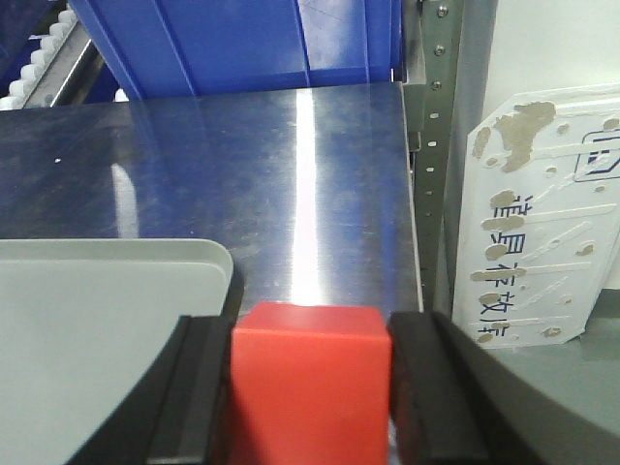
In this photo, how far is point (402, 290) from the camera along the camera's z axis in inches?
12.50

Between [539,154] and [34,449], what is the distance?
0.761 m

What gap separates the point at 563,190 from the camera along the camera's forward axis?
2.696 ft

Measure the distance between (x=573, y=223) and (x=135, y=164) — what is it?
2.499 ft

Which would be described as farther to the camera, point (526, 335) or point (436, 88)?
point (526, 335)

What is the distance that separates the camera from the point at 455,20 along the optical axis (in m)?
0.599

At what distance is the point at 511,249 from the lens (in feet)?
3.007

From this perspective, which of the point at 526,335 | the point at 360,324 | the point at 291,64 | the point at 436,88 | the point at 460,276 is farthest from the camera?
the point at 526,335

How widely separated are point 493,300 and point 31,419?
91.6cm

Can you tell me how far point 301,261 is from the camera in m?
0.347

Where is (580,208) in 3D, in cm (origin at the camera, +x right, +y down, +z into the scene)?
(47.2, -1.2, 84.6)

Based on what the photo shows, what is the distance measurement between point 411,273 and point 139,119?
13.82 inches

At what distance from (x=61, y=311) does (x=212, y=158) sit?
0.185 m

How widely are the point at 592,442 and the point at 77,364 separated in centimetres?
31.9

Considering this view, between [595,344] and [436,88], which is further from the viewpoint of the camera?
[595,344]

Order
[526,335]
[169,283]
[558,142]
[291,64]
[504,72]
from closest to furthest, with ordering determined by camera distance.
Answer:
[169,283] → [291,64] → [504,72] → [558,142] → [526,335]

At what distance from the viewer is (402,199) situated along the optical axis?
1.240 feet

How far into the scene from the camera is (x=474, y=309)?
3.418ft

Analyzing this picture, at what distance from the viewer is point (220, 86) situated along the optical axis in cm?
52.5

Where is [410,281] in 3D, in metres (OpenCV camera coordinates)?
(0.067, 0.044, 0.322)

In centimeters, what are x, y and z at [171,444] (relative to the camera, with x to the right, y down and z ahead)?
(-2.1, 3.4, 7.3)

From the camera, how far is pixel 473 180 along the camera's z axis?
0.816 metres
